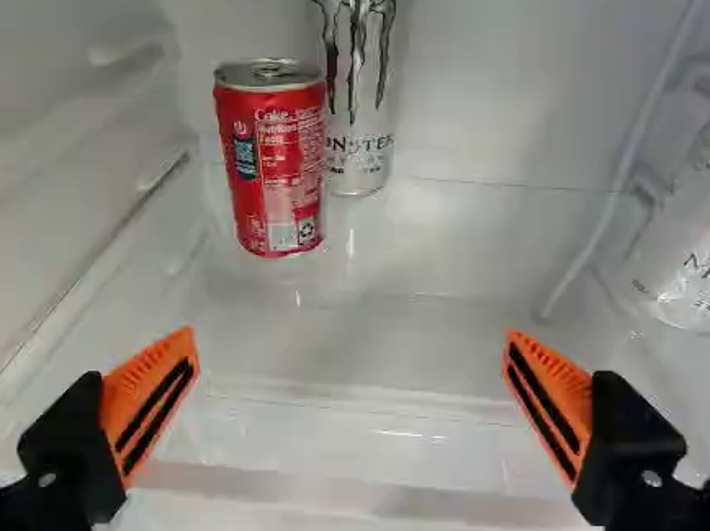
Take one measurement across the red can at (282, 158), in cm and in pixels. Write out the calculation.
Actual size ≈ 5.1 cm
Edges: (224, 158), (323, 158)
Size in pixels = 323 - 224 = 99 px
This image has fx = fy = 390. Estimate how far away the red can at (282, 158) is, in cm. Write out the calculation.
Depth = focal length × actual size / size in pixels = 390 × 5.1 / 99 = 20.1 cm
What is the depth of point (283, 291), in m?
0.43
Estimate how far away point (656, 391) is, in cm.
27.4
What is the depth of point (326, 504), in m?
0.14
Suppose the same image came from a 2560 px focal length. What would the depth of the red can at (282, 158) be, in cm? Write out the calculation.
Depth = focal length × actual size / size in pixels = 2560 × 5.1 / 99 = 131.9 cm
